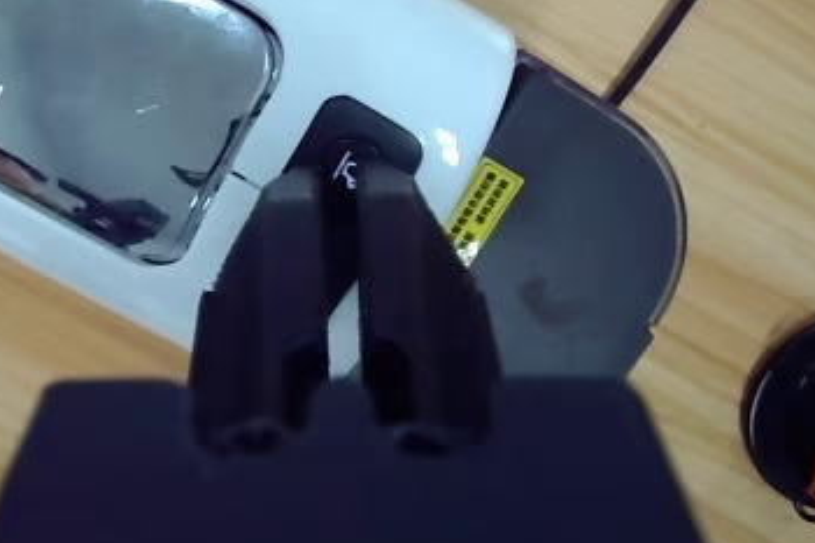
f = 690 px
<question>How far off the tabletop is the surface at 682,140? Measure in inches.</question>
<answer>0.0 in</answer>
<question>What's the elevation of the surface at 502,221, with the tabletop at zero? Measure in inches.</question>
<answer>6.7 in</answer>
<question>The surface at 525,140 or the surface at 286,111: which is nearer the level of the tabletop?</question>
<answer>The surface at 525,140</answer>
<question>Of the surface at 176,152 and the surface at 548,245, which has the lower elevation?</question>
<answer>The surface at 548,245</answer>
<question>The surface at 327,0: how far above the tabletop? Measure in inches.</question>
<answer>8.4 in</answer>
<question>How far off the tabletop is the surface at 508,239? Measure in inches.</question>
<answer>6.6 in</answer>
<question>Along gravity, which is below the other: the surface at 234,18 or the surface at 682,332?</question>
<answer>The surface at 682,332</answer>
